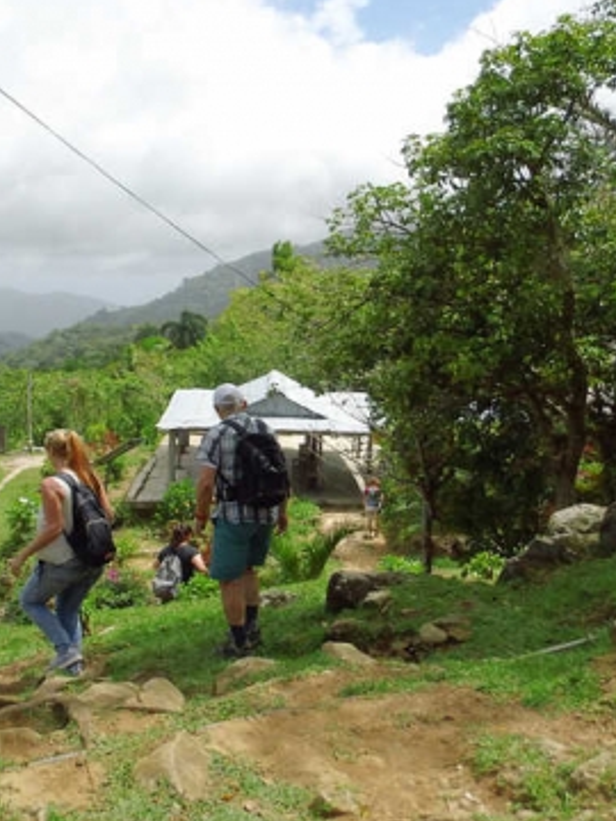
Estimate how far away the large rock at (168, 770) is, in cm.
365.6
